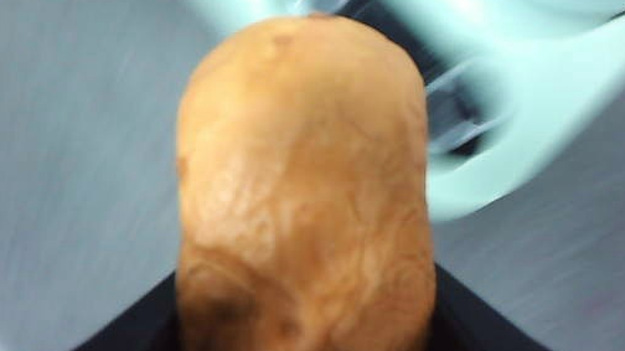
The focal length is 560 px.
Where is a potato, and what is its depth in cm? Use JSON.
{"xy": [308, 274], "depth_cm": 8.1}
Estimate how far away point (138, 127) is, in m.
0.311
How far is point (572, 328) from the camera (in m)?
0.317
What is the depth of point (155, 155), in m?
0.311
